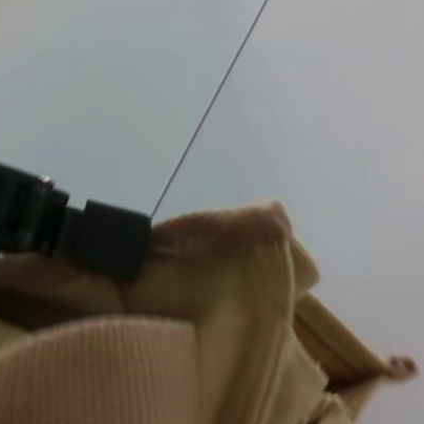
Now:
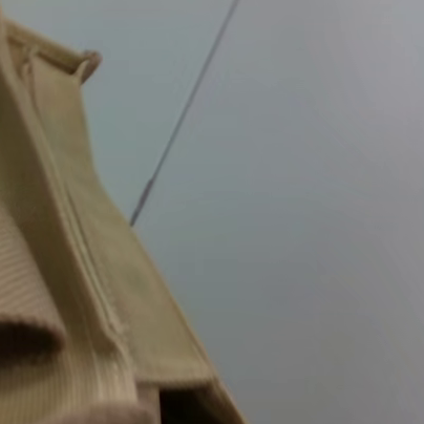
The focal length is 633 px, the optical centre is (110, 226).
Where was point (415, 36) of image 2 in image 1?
[330, 207]
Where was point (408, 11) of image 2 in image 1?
[323, 185]
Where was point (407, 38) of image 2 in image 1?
[324, 208]
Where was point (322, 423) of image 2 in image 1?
out of view
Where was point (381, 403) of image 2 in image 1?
out of view
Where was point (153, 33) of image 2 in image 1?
[92, 179]
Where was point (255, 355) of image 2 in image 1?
out of view
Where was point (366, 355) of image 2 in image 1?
out of view
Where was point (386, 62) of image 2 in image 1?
[307, 227]
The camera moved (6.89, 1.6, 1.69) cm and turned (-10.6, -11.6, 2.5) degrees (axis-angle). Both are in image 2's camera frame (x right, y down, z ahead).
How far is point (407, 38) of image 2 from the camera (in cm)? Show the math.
In image 1: (324, 208)
Lens distortion: small
With the camera's turn undone = (324, 208) rotated by (10.6, 11.6, -2.5) degrees = (484, 67)
Shift in x = 484 - 407 = 77 px
Pixels from centre = 484 - 110 = 374 px
Depth = (focal length × move right - pixels from centre × move ahead) / shift = (633 × 6.89 - 374 × 1.69) / 77 = (4361.37 - 632.06) / 77 = 3729.31 / 77 = 48.4 cm
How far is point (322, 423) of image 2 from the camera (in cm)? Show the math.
In image 1: out of view, so can't triangulate
Depth by eye ≈ 44.7 cm
